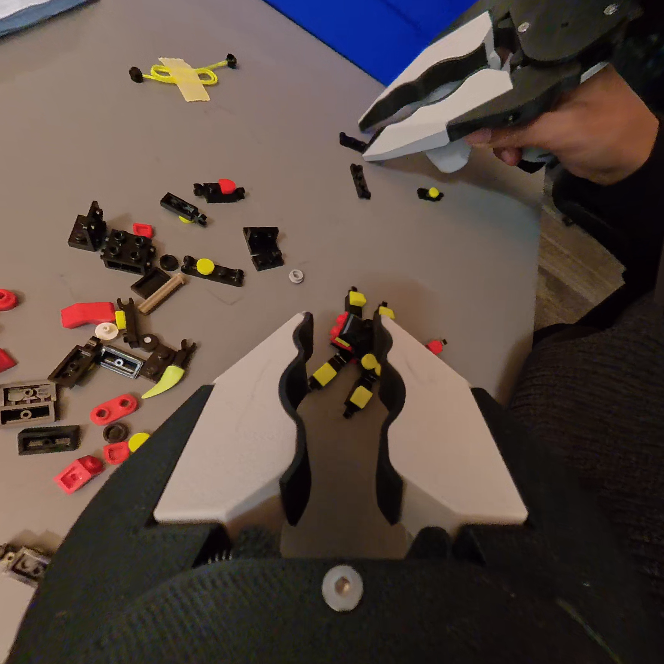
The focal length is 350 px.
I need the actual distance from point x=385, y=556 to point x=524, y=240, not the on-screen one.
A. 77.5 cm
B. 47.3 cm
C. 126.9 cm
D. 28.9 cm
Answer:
D
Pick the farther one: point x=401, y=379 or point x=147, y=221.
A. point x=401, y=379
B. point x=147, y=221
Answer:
B
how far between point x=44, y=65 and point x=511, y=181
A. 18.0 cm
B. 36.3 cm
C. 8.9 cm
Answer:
B
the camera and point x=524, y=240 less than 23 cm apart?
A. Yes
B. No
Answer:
B
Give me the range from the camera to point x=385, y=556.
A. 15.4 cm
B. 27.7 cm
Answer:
A
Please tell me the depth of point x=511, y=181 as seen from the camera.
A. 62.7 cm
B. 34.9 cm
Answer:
B
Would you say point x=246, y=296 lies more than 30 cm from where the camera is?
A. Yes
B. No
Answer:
B
